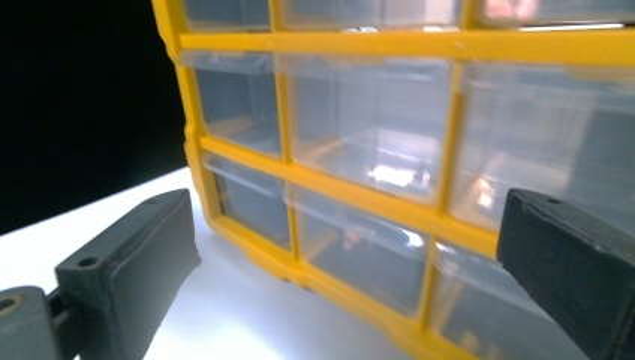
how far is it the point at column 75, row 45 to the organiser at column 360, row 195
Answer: I get 1183 mm.
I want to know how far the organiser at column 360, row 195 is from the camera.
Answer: Around 213 mm.
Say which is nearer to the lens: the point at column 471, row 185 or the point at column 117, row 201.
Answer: The point at column 471, row 185 is nearer the lens.
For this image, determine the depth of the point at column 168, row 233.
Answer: The camera is 81 mm from the point at column 168, row 233.
